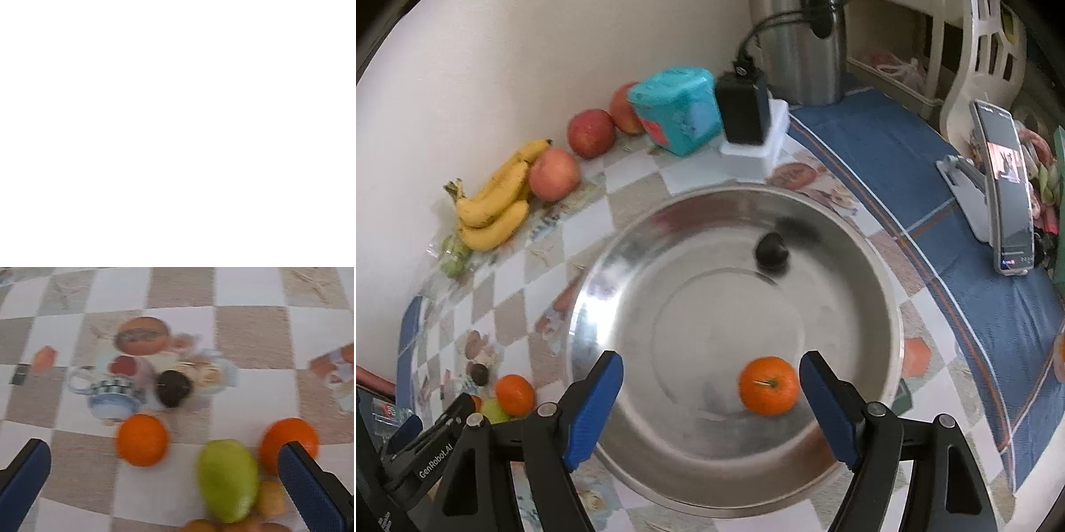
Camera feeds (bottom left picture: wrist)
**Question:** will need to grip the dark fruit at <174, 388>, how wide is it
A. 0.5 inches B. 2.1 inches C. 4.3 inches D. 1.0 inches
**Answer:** D

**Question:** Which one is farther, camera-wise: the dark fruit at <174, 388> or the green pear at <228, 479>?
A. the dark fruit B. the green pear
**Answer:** A

